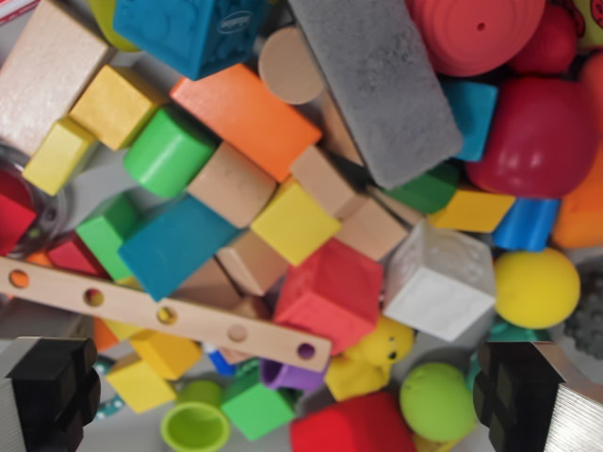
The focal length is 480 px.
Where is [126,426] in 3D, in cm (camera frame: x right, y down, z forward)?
(-16.1, 17.7, 42.8)

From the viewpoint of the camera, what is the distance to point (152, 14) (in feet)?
0.79

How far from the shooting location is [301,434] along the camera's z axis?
1.255 feet

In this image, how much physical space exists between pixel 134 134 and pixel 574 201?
0.29 meters

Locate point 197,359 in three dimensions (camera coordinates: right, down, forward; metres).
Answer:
(-0.086, 0.102, 0.372)

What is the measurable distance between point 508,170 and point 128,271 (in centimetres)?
25.0

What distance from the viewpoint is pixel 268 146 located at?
1.039ft

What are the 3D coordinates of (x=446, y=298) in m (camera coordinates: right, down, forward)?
(0.091, 0.047, 0.316)

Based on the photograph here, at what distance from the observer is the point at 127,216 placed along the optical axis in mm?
333

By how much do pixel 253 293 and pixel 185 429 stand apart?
150mm

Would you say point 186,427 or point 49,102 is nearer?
point 49,102

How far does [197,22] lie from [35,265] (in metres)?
0.20

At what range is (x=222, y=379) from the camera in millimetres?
410

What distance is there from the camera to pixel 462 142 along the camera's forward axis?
0.854 ft

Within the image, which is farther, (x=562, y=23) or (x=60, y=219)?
(x=60, y=219)

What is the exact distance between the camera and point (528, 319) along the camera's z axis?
1.100 ft

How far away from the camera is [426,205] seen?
320 millimetres

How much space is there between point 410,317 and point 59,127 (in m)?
0.25

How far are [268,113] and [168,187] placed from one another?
0.08 m

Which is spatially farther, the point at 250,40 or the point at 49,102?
the point at 49,102

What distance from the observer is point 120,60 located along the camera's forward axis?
309 mm

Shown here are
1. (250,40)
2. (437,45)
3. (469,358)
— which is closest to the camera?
(437,45)

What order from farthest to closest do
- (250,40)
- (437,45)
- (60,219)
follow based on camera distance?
(60,219) → (250,40) → (437,45)
